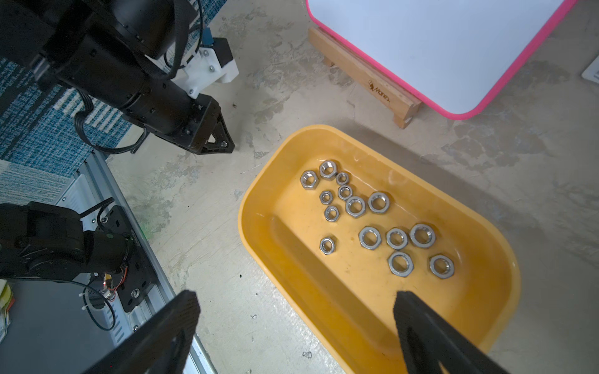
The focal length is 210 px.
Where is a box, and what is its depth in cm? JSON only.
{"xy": [245, 226], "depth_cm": 25.7}
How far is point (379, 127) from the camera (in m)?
0.296
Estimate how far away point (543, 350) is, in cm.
18.5
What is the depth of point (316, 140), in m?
0.274
